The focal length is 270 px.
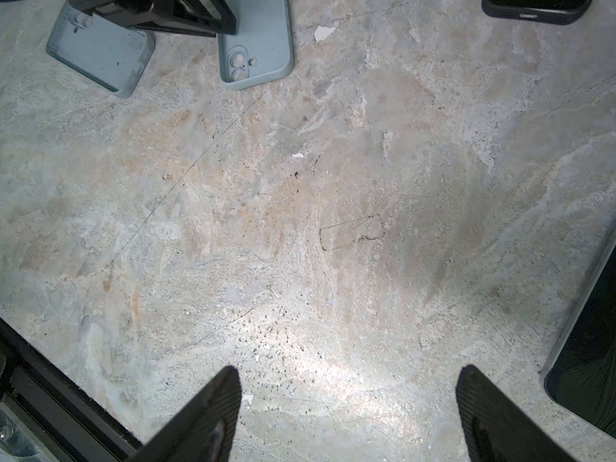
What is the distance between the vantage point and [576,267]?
0.161 metres

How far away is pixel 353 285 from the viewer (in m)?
0.217

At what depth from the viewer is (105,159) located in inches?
13.20

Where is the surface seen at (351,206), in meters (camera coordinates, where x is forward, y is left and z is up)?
(0.224, -0.039, 0.019)

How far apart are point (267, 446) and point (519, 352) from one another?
208mm

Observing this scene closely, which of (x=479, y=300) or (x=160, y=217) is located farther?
(x=160, y=217)

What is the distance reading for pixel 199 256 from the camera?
27.5cm

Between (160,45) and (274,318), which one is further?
(160,45)

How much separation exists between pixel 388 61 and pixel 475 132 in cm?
9.5

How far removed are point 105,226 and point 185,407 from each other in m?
0.308

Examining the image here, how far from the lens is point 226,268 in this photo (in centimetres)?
26.2

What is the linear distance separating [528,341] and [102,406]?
0.385 meters

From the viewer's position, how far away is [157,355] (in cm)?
28.0

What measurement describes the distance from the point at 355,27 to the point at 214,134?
6.49 inches

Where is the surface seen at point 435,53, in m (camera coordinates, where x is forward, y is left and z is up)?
(0.210, -0.108, 0.139)

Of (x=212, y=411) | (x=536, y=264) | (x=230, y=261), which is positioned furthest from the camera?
(x=230, y=261)

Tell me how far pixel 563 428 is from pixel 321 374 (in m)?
0.169

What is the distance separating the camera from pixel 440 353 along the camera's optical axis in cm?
18.7

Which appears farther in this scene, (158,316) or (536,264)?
(158,316)

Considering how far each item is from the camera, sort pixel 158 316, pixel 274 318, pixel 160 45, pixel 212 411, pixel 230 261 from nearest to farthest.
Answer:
pixel 212 411 → pixel 274 318 → pixel 230 261 → pixel 158 316 → pixel 160 45

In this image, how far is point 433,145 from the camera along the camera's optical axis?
0.669ft

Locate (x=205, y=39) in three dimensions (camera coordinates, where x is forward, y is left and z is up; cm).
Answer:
(30.3, 10.6, 19.1)

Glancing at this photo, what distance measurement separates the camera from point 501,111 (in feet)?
0.614
